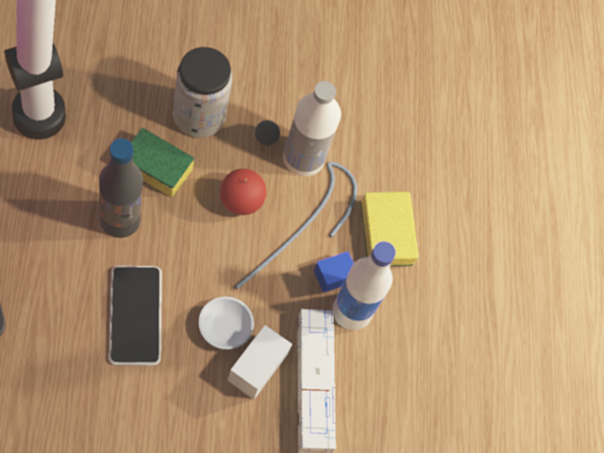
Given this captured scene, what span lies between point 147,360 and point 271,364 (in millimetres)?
177

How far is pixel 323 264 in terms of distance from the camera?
1774 mm

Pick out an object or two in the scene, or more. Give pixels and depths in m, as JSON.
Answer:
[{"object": "sponge", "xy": [390, 225], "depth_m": 1.817}, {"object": "block", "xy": [333, 271], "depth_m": 1.772}]

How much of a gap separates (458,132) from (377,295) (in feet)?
1.327

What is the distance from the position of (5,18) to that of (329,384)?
2.540 feet

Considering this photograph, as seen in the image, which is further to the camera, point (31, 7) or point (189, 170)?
point (189, 170)

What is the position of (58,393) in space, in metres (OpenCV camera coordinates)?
(-0.337, 0.231, 1.678)

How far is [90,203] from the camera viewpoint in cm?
179.8

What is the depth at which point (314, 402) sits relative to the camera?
5.533ft

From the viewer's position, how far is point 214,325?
174.6 centimetres

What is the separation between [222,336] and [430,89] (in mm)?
548

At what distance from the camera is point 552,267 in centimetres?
186.7

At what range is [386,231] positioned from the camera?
1811 mm

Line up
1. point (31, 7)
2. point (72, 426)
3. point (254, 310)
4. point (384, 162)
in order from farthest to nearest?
point (384, 162) > point (254, 310) > point (72, 426) > point (31, 7)

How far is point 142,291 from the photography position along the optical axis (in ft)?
5.730

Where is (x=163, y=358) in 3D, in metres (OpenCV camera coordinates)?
(-0.197, 0.187, 1.720)

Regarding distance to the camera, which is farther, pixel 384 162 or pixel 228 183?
pixel 384 162

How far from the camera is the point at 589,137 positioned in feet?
6.469
